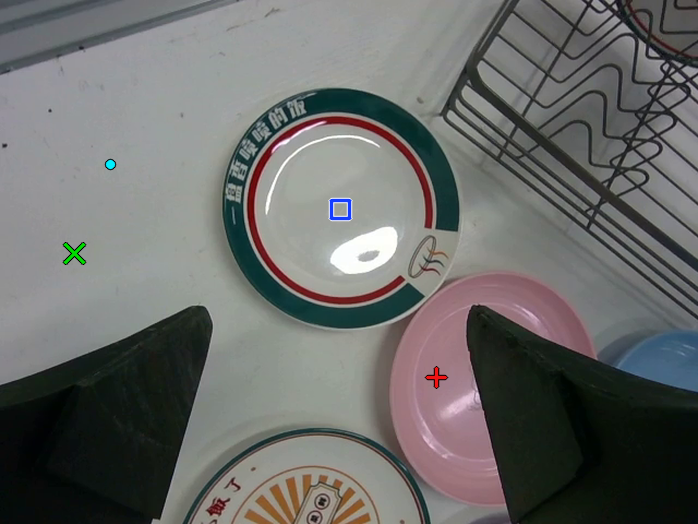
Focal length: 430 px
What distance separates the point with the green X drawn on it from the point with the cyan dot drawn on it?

The vector from the point with the green X drawn on it to the point with the cyan dot drawn on it has a length of 2.9 inches.

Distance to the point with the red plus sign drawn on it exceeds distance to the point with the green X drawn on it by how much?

The depth of the point with the red plus sign drawn on it exceeds that of the point with the green X drawn on it by 2.2 inches.

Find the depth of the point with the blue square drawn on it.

The point with the blue square drawn on it lies at roughly 14.2 inches from the camera.

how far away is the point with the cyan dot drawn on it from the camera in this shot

The scene depth at the point with the cyan dot drawn on it is 12.7 inches.

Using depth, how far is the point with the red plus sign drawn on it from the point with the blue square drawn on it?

As the crow flies, the point with the red plus sign drawn on it to the point with the blue square drawn on it is 6.6 inches.

